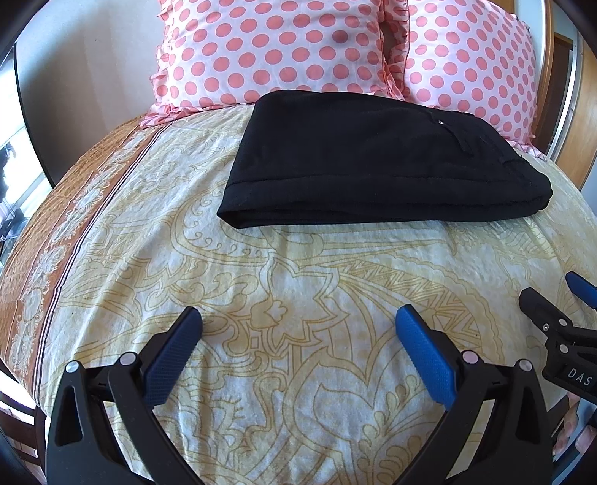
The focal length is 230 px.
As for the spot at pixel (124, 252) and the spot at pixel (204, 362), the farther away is the spot at pixel (124, 252).
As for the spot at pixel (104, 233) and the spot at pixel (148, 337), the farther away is the spot at pixel (104, 233).
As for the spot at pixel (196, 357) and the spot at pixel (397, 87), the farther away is the spot at pixel (397, 87).
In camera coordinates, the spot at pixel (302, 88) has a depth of 32.2 centimeters.
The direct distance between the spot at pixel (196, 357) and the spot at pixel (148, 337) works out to 3.0 centimeters.
